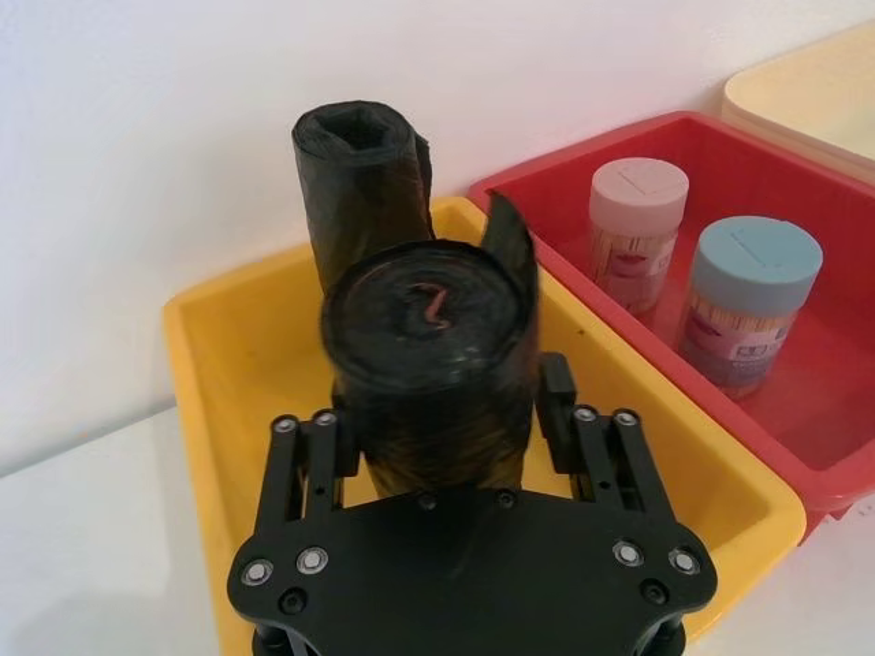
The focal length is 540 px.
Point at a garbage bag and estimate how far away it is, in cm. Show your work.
Position in the image: (431, 349)
Opposite edges: (328, 354), (535, 340)
Size in pixels = sqrt((535 - 328)^2 + (354 - 340)^2) = 207 px
Actual size: about 4.2 cm
Depth = focal length * actual size / size in pixels = 540 * 4.2 / 207 = 11.0 cm
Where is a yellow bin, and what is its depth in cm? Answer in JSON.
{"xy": [234, 356], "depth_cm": 28.2}
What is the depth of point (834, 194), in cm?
29.5
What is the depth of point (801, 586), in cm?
21.9
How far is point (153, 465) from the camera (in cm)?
28.5
